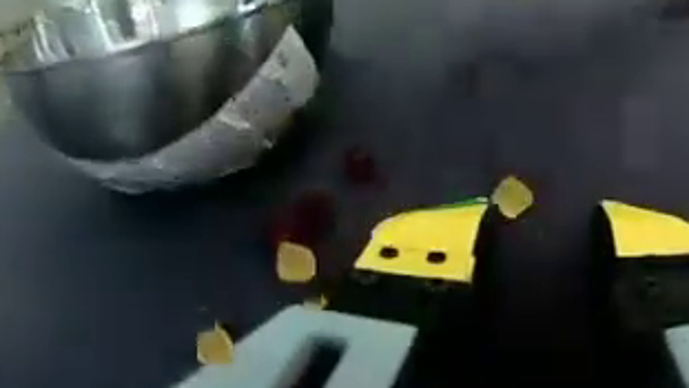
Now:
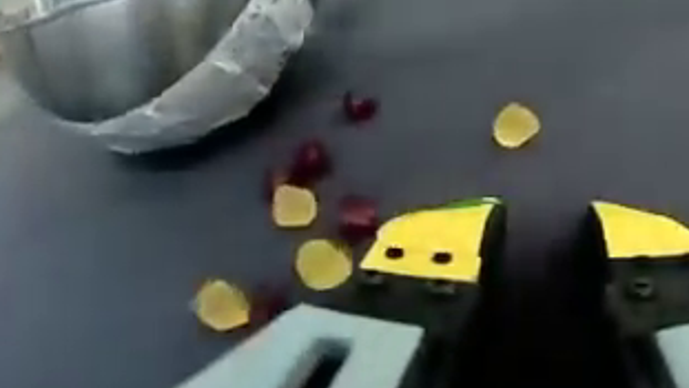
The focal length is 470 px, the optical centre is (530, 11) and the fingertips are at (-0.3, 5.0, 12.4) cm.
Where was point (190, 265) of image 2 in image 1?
[190, 306]
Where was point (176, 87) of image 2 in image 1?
[184, 140]
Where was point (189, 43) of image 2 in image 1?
[200, 99]
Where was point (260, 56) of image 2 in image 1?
[268, 115]
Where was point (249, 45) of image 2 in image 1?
[259, 106]
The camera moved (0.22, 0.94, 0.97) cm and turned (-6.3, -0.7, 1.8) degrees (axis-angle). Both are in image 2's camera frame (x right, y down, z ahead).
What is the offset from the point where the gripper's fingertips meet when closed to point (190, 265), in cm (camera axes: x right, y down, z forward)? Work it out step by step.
Same point in image 1: (190, 306)
Lens distortion: too large to triangulate
Depth ≈ 11.5 cm
Right of the camera ≈ -12.1 cm
Down from the camera ≈ 9.0 cm
Offset = (right, down, depth) - fingertips = (-12.1, 9.0, 11.5) - (-0.3, 5.0, 12.4) = (-11.8, 4.0, -0.9) cm
Would the fingertips close on that exact spot? no
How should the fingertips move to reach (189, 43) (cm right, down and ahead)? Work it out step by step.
Same point in image 1: (200, 99)
Lens distortion: too large to triangulate
Depth ≈ 13.1 cm
Right of the camera ≈ -11.8 cm
Down from the camera ≈ 1.1 cm
Offset = (right, down, depth) - fingertips = (-11.8, 1.1, 13.1) - (-0.3, 5.0, 12.4) = (-11.5, -3.9, 0.7) cm
Would the fingertips close on that exact spot? no
